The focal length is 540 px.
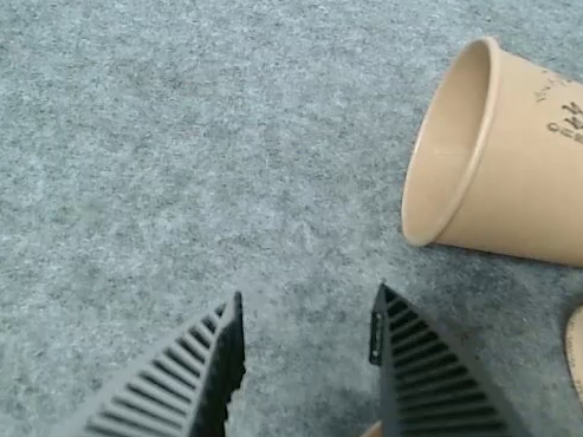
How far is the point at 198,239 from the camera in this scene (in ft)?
0.608

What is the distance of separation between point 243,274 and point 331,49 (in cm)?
11.0

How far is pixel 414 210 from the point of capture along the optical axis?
190mm

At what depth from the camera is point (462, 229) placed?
0.159 m

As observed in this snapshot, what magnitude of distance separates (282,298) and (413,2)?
158 mm

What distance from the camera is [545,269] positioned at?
0.188m

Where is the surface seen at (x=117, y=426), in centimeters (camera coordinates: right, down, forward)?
(-2.8, 3.3, 8.6)

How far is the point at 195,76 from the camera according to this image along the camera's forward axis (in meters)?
0.218

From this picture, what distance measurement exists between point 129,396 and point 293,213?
4.25 inches

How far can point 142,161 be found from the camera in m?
0.198

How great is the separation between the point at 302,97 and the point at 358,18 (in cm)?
5.5

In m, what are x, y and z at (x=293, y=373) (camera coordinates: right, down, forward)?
(0.001, 0.048, 0.168)

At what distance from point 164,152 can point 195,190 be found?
0.80 inches

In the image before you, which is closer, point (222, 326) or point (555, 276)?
point (222, 326)

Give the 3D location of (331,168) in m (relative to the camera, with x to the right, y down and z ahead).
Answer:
(0.015, -0.019, 0.201)

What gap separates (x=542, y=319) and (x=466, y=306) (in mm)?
25

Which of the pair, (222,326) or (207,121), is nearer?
(222,326)

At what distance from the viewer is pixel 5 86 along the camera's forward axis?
21.1 centimetres

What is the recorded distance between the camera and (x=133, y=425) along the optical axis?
0.286 feet

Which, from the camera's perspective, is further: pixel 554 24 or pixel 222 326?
pixel 554 24

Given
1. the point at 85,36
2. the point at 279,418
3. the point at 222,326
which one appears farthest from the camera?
the point at 85,36

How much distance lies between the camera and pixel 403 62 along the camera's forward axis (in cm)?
23.2

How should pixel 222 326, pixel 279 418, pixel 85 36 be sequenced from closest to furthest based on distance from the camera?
pixel 222 326
pixel 279 418
pixel 85 36
